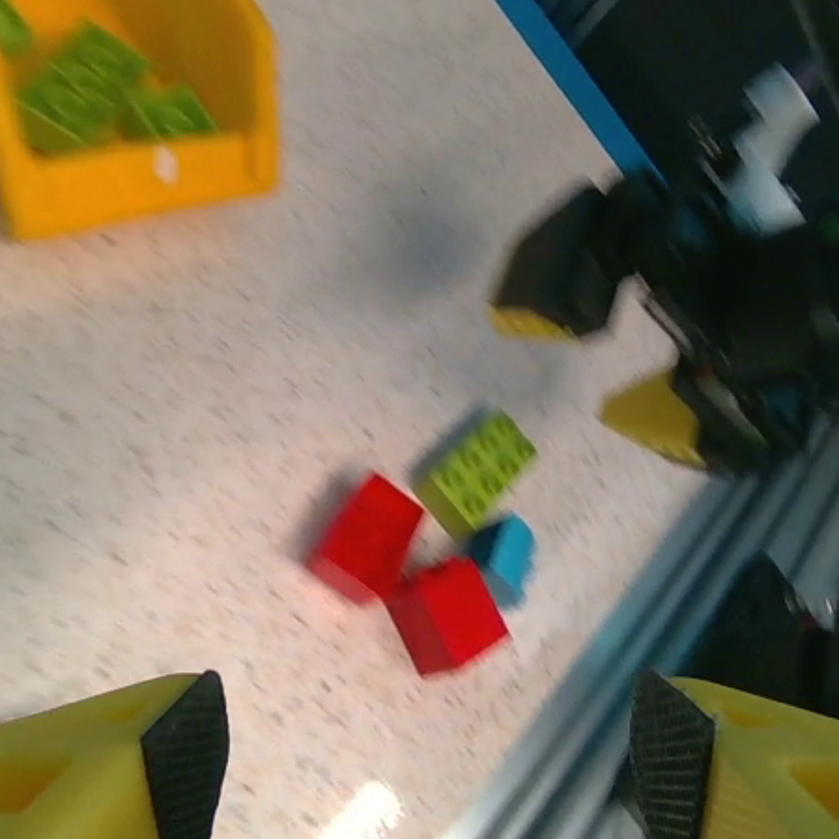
Q: A sideways reach starts at the blue brick at (501, 550) and ends at the small lime green brick at (15, 36). Which image direction is that, left or right?
A: left
Q: If a vertical line is drawn on the image halfway between the small lime green brick at (15, 36) and the long lime green brick at (468, 481), is the small lime green brick at (15, 36) to its left or right?
A: left
